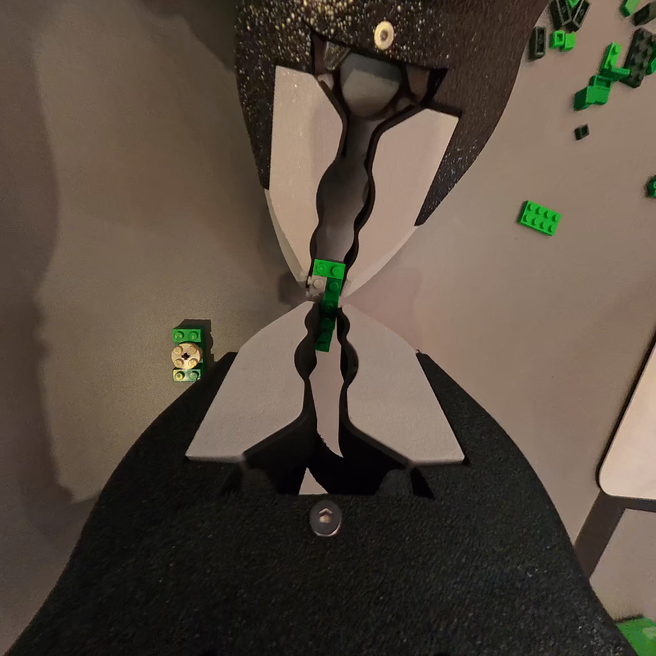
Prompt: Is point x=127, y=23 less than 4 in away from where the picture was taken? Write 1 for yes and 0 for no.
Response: 0

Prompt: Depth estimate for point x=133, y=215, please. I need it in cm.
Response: 16.0 cm

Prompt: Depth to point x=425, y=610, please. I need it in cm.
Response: 4.0 cm

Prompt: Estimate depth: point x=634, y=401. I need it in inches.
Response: 10.3 in

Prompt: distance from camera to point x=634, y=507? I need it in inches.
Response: 11.7 in

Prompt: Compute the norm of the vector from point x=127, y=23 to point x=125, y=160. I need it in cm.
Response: 6.6 cm

